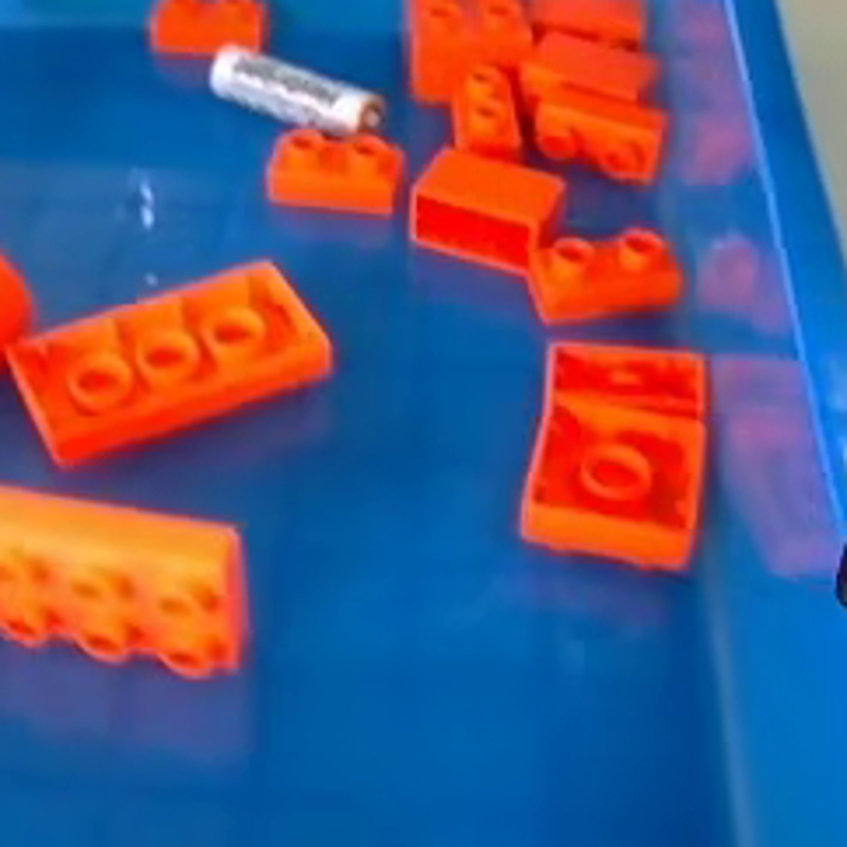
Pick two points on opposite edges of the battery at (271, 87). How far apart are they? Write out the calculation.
True span: about 4.5 cm
Opposite edges: (212, 65), (379, 128)
Span in pixels = sqrt((379 - 212)^2 + (128 - 65)^2) = 178 px
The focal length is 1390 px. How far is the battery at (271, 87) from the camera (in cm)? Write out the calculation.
Distance = focal length * true span / span in pixels = 1390 * 4.5 / 178 = 35.1 cm
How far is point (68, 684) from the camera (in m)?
0.240
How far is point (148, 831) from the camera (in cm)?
22.1
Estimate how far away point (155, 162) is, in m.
0.335
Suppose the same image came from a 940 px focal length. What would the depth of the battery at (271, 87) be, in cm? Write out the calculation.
Distance = focal length * true span / span in pixels = 940 * 4.5 / 178 = 23.8 cm
